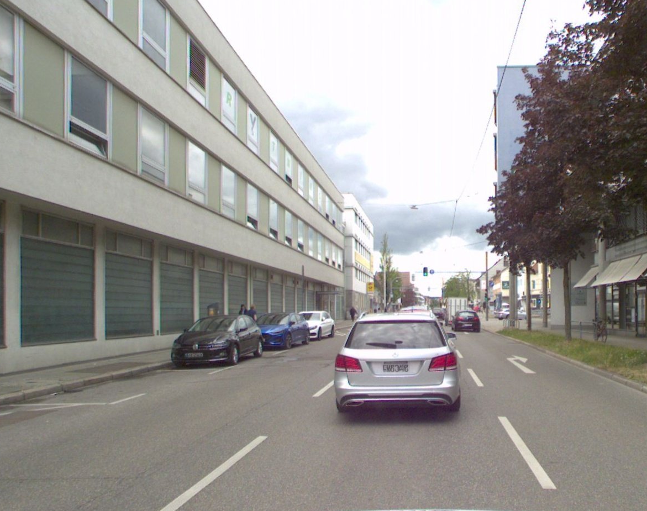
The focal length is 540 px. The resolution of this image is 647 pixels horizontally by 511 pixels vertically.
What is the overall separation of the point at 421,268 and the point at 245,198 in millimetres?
35895

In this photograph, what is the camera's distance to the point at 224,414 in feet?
26.6

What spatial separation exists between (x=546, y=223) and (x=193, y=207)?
44.1 ft

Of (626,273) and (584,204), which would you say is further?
(626,273)

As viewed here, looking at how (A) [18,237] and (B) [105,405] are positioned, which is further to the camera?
(A) [18,237]

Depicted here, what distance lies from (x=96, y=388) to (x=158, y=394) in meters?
1.94

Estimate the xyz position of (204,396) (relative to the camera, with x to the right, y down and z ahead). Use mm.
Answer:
(-2078, 2559, 9995)

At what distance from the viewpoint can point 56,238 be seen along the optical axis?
52.0 feet

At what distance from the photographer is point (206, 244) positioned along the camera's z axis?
22811 mm

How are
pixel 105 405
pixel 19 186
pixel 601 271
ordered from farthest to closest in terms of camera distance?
pixel 601 271, pixel 19 186, pixel 105 405

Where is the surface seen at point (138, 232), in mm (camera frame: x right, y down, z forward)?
(-5868, -639, 18937)

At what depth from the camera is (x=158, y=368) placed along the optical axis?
1529 centimetres

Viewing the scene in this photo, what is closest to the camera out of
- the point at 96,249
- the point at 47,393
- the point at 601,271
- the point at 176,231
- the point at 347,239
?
the point at 47,393

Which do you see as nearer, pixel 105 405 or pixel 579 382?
pixel 105 405

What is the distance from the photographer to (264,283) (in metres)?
33.6

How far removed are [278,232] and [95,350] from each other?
58.6ft

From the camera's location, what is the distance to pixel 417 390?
6801 mm

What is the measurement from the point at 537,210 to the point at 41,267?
17535 millimetres

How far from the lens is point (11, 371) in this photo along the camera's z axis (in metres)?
13.9

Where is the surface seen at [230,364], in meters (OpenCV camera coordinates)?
(-2.53, 3.09, 15.61)

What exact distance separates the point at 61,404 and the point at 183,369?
17.6 ft

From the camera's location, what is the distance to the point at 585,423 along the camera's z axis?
21.6 ft

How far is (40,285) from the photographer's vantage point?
15.1 metres
